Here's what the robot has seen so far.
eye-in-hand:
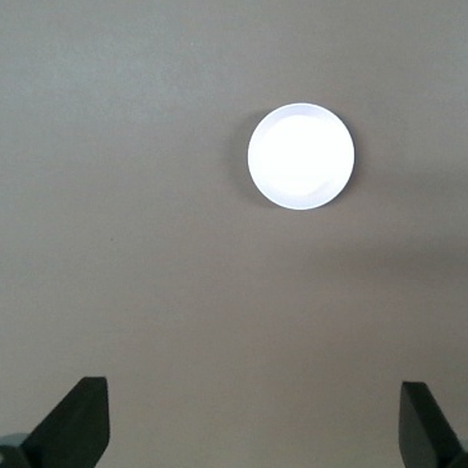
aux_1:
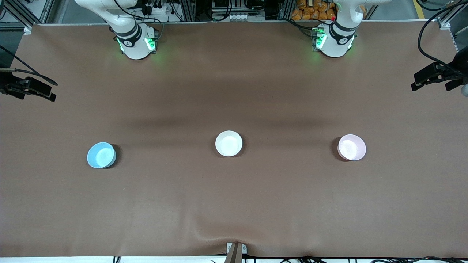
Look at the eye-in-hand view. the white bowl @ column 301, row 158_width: 12.5 cm
